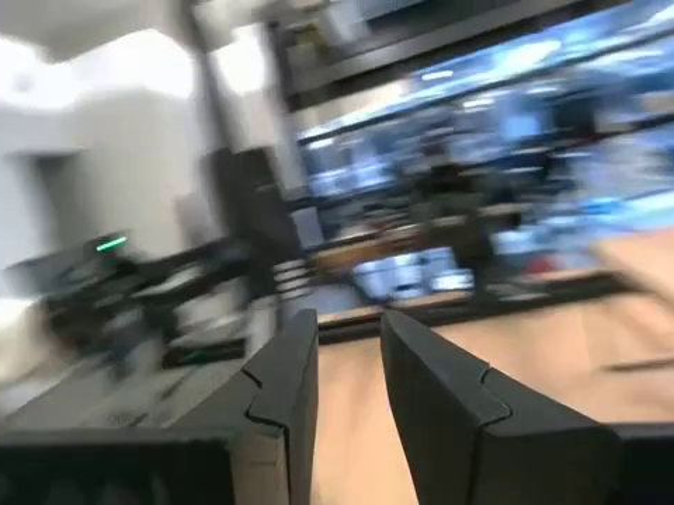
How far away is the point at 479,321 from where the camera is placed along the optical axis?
74.5 cm

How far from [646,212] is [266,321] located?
13.525 feet

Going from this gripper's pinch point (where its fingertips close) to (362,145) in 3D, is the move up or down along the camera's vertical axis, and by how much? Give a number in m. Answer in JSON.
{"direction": "up", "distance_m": 0.984}

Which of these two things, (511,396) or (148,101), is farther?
(148,101)

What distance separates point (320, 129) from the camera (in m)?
4.285

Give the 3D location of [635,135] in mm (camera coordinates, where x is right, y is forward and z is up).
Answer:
(2466, 3870, 971)

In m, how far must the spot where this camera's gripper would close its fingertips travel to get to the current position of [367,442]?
0.425

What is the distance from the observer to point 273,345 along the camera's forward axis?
83 millimetres

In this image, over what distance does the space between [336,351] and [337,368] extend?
7.1 cm

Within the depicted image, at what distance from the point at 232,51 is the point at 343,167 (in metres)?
1.386

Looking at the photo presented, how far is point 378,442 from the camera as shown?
48.6cm

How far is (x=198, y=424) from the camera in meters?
0.057

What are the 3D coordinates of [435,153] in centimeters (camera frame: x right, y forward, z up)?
(13.8, 64.7, 13.9)

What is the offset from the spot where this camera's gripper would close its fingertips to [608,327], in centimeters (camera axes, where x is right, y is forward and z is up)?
(34.8, 49.9, -7.9)

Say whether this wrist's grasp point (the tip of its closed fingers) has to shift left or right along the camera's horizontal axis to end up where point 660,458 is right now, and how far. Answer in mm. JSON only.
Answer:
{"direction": "right", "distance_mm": 20}

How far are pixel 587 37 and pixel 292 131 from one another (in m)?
2.596

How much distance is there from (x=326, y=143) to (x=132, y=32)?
1.889m

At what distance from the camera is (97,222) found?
13.062ft

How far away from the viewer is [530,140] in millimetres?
4084

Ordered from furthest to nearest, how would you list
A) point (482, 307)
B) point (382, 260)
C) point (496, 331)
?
1. point (382, 260)
2. point (482, 307)
3. point (496, 331)

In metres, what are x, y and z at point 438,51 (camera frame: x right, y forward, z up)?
(0.915, 4.163, 1.820)

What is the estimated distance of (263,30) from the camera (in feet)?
12.917

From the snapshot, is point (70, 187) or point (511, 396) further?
point (70, 187)

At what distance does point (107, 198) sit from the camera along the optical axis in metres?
3.972

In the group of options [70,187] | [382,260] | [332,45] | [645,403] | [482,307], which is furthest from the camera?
[332,45]

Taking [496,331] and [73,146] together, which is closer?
[496,331]

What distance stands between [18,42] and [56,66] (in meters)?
0.393
